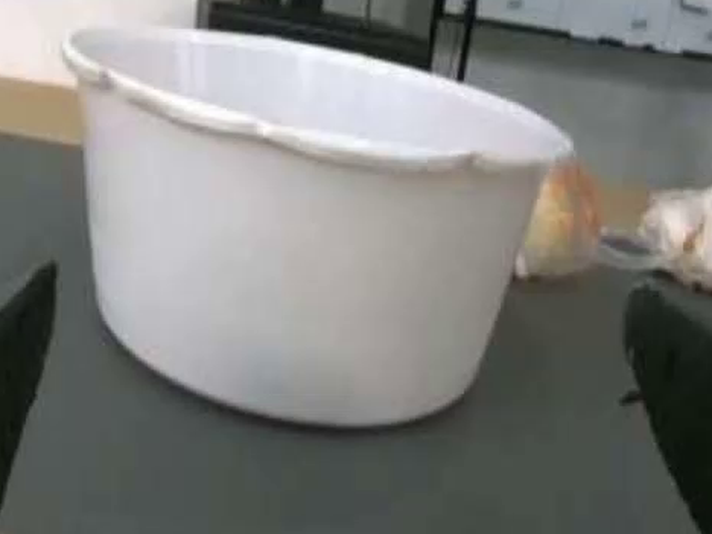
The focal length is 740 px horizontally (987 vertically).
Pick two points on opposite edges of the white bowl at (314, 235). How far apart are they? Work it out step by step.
True size: about 17.1 cm
Edge pixels: (86, 178), (507, 284)
Apparent size = sqrt((507 - 86)^2 + (284 - 178)^2) = 434 px
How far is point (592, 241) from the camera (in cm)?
47.1
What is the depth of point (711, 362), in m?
0.100
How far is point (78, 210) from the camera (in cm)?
44.4
